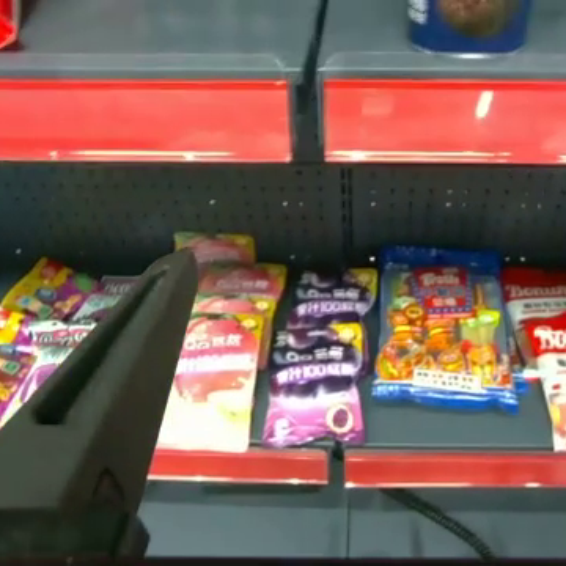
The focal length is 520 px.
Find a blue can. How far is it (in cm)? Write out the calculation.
Pixel: (458, 25)
Opposite edges: (411, 28), (527, 28)
Apparent size = 527 − 411 = 116 px
True size ≈ 5.8 cm
Distance from the camera = focal length × true size / apparent size = 520 × 5.8 / 116 = 26.0 cm
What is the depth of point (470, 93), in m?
0.245
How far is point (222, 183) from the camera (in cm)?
66.7
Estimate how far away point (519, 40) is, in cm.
26.1
